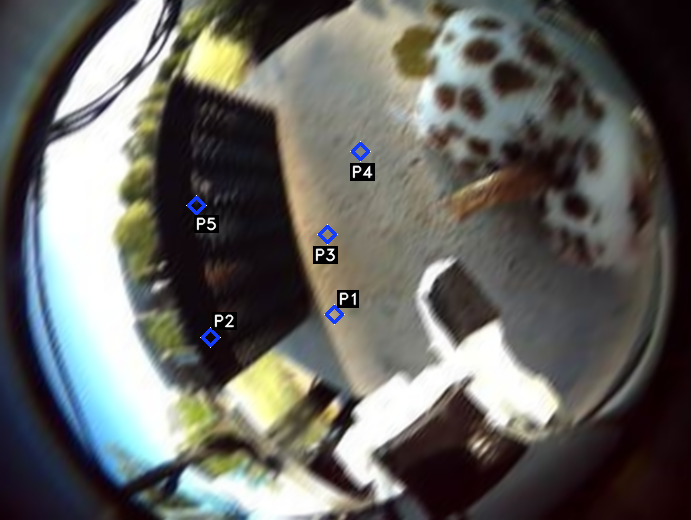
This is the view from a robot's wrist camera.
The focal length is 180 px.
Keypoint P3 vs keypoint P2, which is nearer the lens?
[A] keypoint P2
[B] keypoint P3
[A] keypoint P2
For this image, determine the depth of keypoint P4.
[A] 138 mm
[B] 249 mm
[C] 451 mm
[A] 138 mm
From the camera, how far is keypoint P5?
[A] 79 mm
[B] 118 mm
[B] 118 mm
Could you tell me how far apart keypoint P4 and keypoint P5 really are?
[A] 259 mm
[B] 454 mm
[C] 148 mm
[C] 148 mm
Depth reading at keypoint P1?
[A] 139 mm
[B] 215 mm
[B] 215 mm
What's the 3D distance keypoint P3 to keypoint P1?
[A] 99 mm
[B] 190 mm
[A] 99 mm
